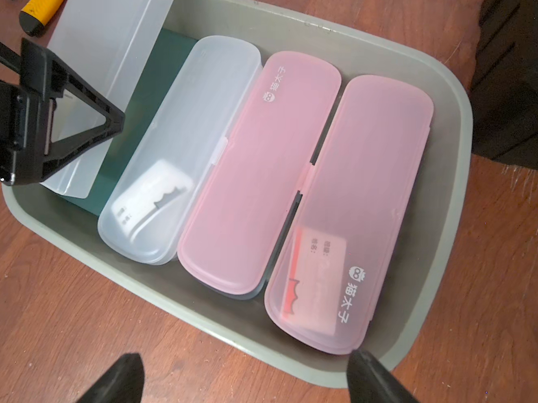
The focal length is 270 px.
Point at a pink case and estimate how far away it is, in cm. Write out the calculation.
Location: (326, 281)
Edge pixels: (305, 342), (397, 80)
Apparent span = sqrt((397 - 305)^2 + (342 - 80)^2) = 278 px
Real span ≈ 21.6 cm
Distance from the camera = focal length * real span / apparent span = 270 * 21.6 / 278 = 21.0 cm
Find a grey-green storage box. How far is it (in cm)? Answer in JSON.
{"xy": [204, 14], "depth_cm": 27.2}
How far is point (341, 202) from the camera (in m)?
0.216
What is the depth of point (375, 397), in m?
0.083
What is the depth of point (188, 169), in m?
0.252
